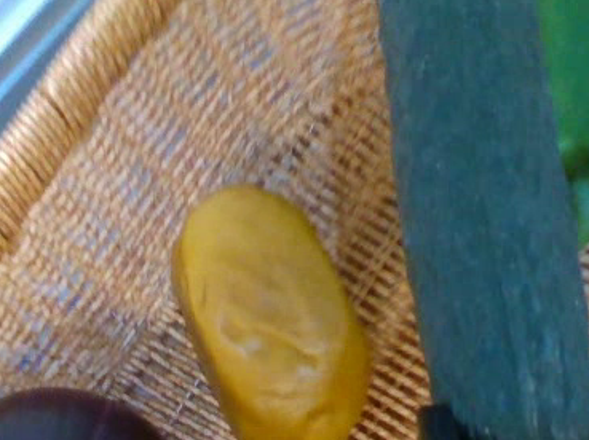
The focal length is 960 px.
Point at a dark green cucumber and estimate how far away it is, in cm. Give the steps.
Pixel: (484, 201)
Opposite edges: (408, 274), (576, 251)
Size in pixels = √((576 − 408)² + (274 − 251)²) = 170 px
True size ≈ 3.1 cm
Depth = focal length × true size / size in pixels = 960 × 3.1 / 170 = 17.5 cm
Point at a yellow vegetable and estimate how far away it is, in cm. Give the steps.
Pixel: (275, 329)
Opposite edges: (199, 355), (343, 290)
Size in pixels = √((343 − 199)² + (355 − 290)²) = 158 px
True size ≈ 4.8 cm
Depth = focal length × true size / size in pixels = 960 × 4.8 / 158 = 29.2 cm
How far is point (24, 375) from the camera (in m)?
0.334
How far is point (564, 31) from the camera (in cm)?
29.2
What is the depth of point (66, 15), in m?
0.430
